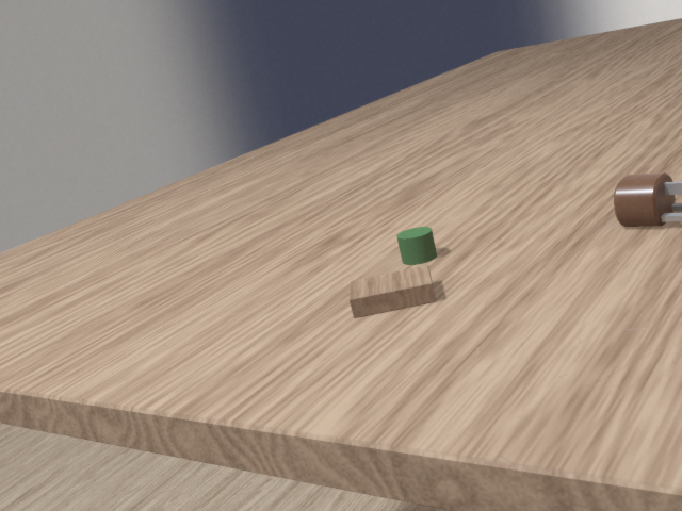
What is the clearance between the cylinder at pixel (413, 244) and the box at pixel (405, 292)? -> approx. 4.8 centimeters
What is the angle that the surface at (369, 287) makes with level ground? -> approx. 0°
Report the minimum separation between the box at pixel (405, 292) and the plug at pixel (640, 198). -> approx. 13.6 centimeters
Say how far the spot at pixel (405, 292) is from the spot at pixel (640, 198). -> approx. 17.5 centimeters
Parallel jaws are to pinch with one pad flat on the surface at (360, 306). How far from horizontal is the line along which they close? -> approx. 0°
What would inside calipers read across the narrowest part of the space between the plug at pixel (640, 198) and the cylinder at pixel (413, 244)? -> approx. 12.9 centimeters
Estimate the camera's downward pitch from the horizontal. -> approx. 16°
